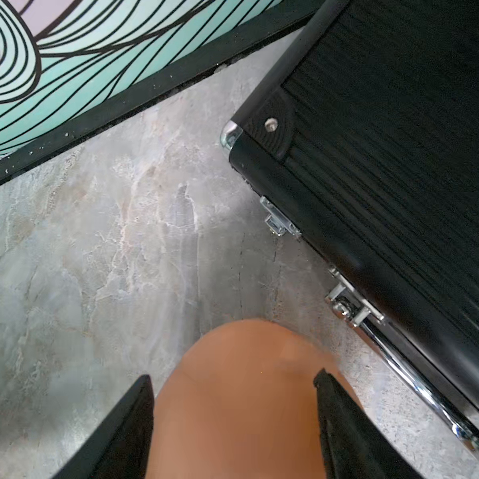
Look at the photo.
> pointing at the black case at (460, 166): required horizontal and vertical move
right: 9.6 cm; up: 6.2 cm
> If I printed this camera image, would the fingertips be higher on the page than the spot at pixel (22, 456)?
yes
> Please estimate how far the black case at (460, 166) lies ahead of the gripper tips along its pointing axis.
5.2 cm
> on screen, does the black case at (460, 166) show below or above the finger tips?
above
